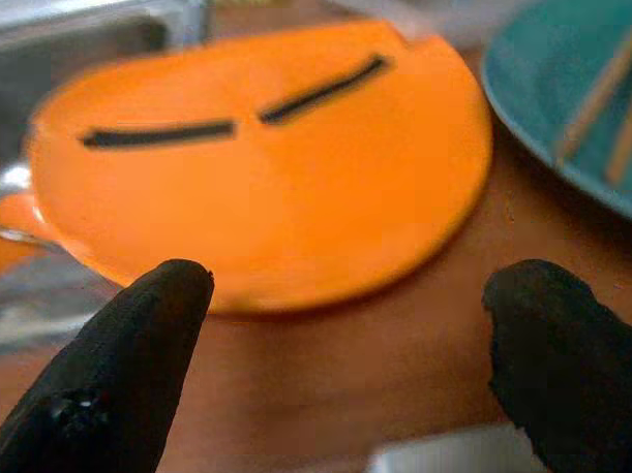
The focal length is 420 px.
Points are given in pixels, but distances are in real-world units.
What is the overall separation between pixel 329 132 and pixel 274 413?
0.130 metres

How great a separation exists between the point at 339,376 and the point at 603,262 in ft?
0.320

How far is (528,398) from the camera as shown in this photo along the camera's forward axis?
81 mm

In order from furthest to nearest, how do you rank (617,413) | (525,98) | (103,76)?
(103,76) → (525,98) → (617,413)

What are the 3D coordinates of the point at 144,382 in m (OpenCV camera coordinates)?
(-0.028, 0.024, 0.067)

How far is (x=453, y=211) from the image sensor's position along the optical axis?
0.486ft

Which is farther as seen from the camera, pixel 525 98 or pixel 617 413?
pixel 525 98

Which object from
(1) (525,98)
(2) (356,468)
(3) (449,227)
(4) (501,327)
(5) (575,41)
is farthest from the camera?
(5) (575,41)

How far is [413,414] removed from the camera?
118 mm

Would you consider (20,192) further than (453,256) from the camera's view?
Yes

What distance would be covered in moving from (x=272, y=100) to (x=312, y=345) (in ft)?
0.468

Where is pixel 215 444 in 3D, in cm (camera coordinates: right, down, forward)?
(-2.9, 6.0, 12.0)

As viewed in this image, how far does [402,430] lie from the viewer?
4.57 inches

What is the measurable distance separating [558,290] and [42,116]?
0.259m

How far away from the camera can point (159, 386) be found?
7.2 cm

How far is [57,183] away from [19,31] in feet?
1.377

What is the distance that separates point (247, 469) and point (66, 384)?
0.074m

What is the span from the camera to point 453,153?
0.169 m

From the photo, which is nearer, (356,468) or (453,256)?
(356,468)

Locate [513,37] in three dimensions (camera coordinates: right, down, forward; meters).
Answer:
(0.095, -0.096, 0.197)

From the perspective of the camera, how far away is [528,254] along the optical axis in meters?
0.147

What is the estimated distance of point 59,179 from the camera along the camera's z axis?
7.83 inches

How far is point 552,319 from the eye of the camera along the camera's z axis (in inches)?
2.91
